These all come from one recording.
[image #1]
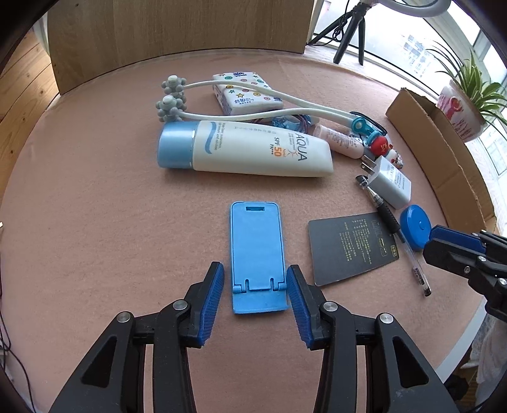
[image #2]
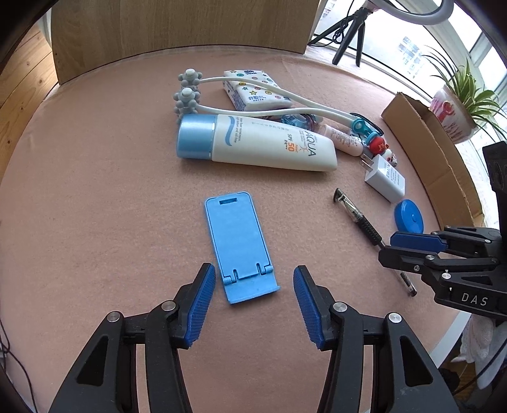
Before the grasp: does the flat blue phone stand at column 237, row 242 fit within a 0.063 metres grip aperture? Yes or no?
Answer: yes
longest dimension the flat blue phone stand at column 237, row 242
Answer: about 0.077 metres
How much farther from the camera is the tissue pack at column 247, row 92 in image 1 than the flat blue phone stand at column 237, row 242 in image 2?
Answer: 0.028 metres
